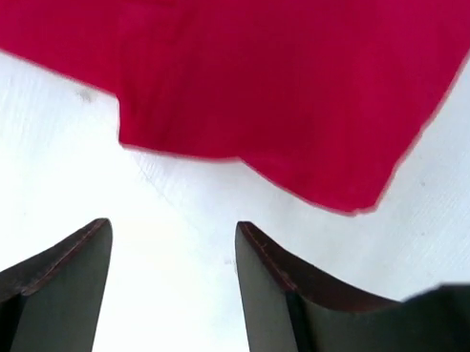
Query: Say whether the red cloth near (303,64) is left of the gripper. Yes or no?
Result: No.
Query: What's the along-axis gap between the gripper tips and the red cloth near (303,64) in m?
Result: Approx. 0.120 metres.
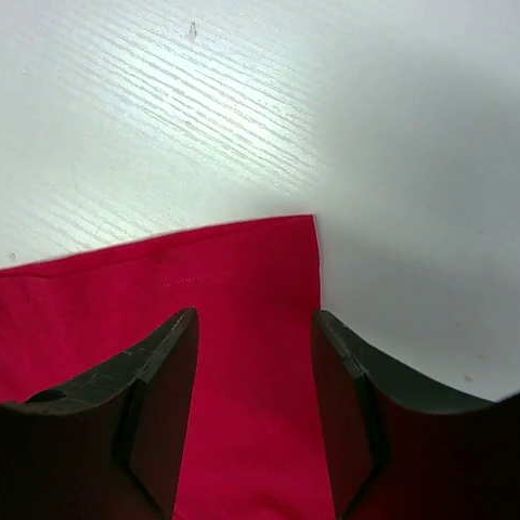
Query: Say whether the red cloth near (53,319) is left of the gripper. Yes or no?
Result: Yes.
Query: What's the along-axis gap between the gripper tips and the red cloth near (53,319) in m?
Result: Approx. 0.027 metres.
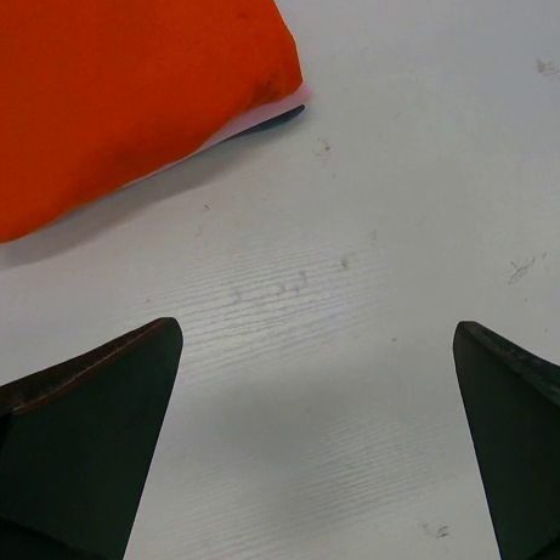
Query: Say whether the orange t-shirt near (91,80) is left of the gripper. Yes or no?
Result: Yes.
Query: What's the along-axis gap between the gripper tips and the orange t-shirt in m?
Result: Approx. 0.165 metres.
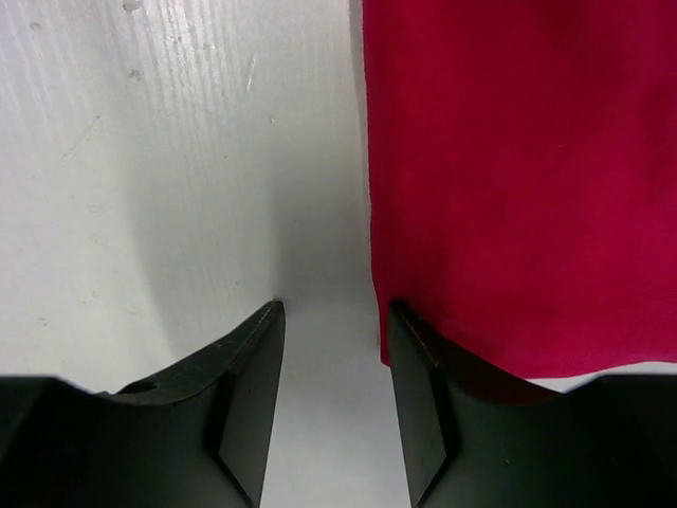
Query: Say whether the red cloth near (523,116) is left of the gripper. Yes or no?
Result: No.
Query: What's the along-axis gap between the gripper tips and the red cloth in m?
Result: Approx. 0.023 metres.
